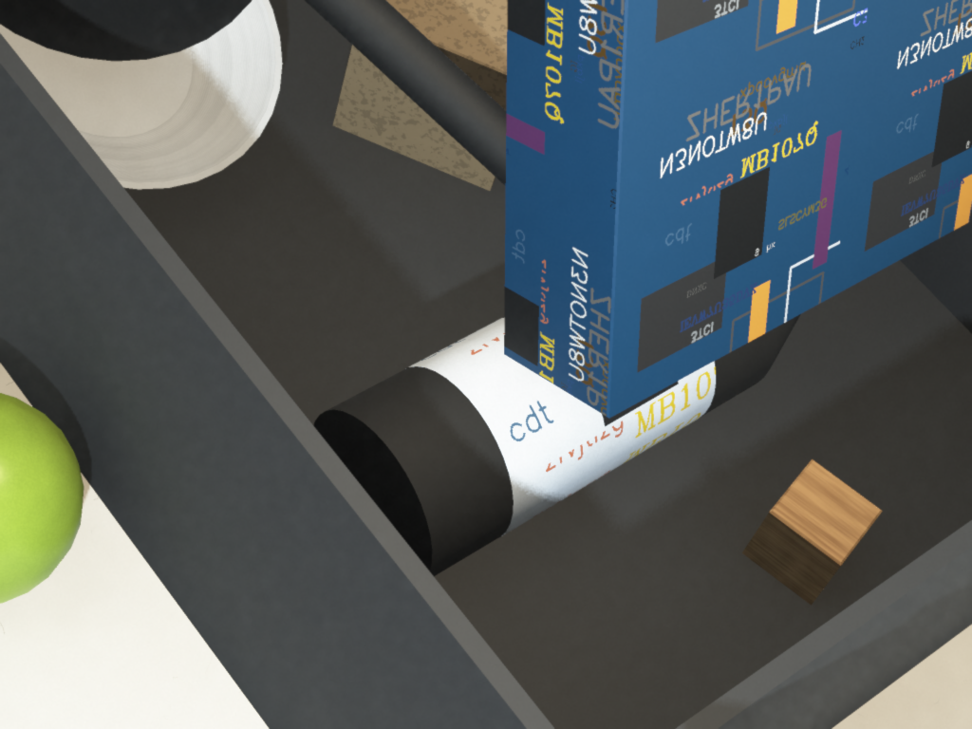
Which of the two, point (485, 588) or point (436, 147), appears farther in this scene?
point (436, 147)

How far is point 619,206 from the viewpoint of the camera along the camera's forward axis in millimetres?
670

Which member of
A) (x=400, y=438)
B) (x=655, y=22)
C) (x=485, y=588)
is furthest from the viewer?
(x=485, y=588)

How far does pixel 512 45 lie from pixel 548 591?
0.234 metres

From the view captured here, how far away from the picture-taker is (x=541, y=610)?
0.792 meters

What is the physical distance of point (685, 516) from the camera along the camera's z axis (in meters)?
0.833

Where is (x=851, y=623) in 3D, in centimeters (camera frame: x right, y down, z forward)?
(11.5, 8.1, 62.0)

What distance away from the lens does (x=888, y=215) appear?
31.21 inches

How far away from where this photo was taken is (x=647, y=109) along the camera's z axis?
658 millimetres

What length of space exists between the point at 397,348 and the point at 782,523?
181 mm

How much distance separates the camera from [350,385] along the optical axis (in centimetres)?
83.3

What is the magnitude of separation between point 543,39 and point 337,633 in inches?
8.28

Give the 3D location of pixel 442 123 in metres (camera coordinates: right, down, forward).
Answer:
(-0.017, -0.095, 0.776)

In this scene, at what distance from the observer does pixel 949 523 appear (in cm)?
86.3

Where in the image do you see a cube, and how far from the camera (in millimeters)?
[811,532], 799 millimeters

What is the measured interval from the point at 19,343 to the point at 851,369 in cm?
37.2

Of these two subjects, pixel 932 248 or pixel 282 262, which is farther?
pixel 932 248

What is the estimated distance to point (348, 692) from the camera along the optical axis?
66.6cm
